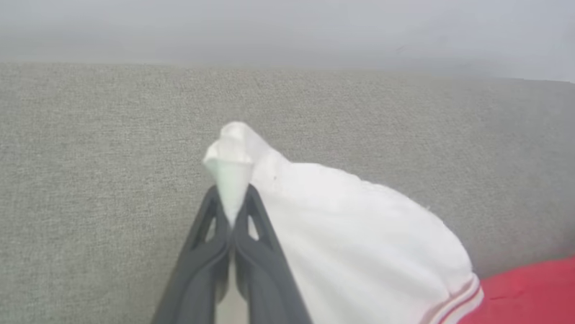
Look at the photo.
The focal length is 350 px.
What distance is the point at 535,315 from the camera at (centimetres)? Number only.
26.1
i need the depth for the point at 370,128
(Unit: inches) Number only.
13.5
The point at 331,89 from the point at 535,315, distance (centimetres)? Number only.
24.8
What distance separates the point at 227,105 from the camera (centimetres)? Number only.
30.8
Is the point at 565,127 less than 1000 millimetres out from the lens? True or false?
True.
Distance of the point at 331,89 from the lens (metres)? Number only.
0.369
